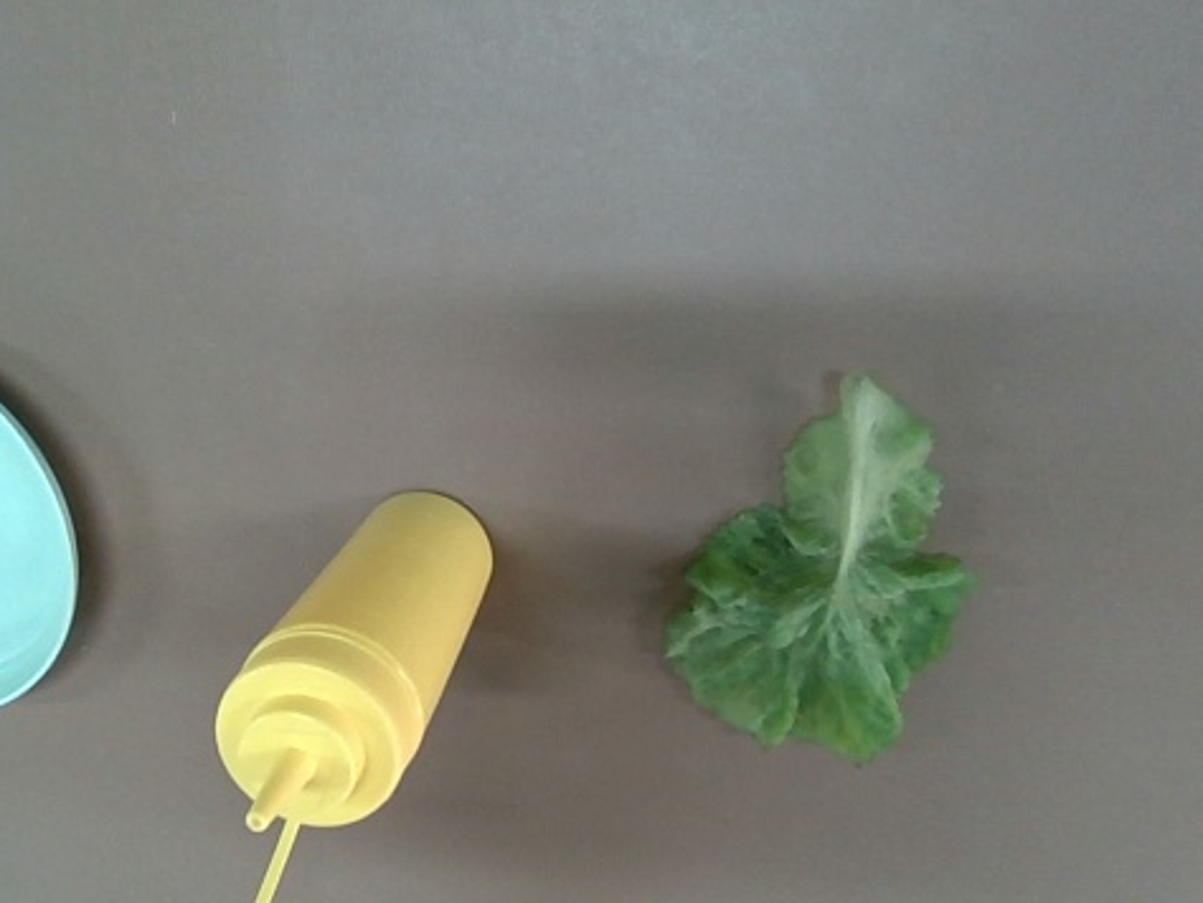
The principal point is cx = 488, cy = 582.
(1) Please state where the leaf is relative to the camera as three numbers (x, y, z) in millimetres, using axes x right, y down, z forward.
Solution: (140, 12, 415)
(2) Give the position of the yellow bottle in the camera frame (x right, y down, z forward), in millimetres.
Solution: (-50, 38, 301)
